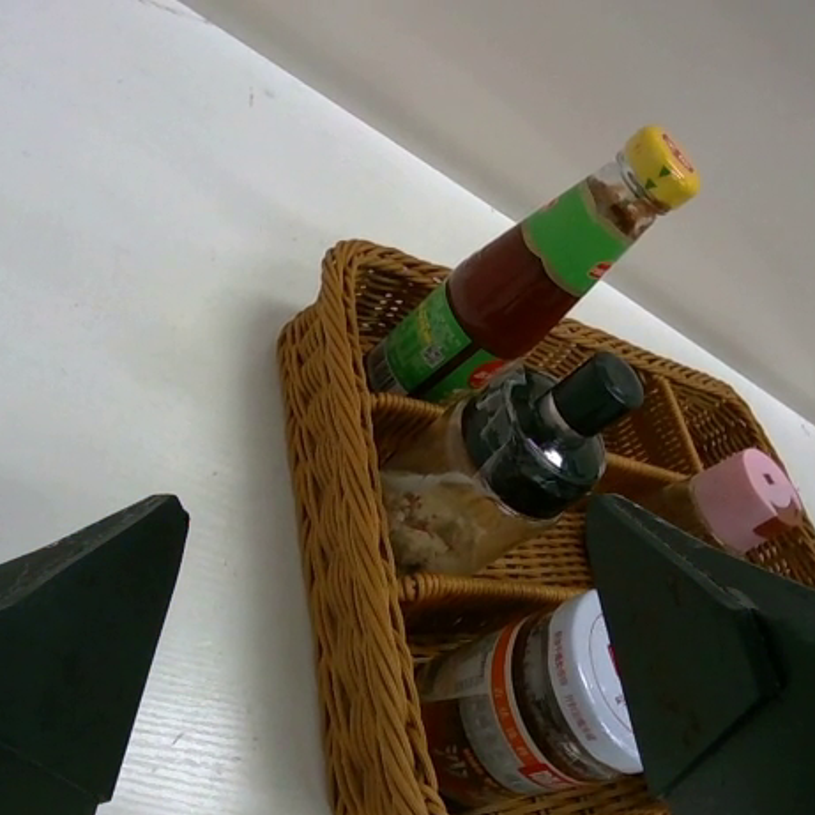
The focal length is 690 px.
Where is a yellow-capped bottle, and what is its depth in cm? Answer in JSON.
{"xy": [510, 292], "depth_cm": 29.6}
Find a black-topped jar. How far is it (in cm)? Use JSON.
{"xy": [517, 451], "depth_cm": 25.0}
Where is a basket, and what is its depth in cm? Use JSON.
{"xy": [379, 623], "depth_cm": 24.1}
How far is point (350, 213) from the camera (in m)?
0.478
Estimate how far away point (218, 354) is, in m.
0.343
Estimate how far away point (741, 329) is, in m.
0.750
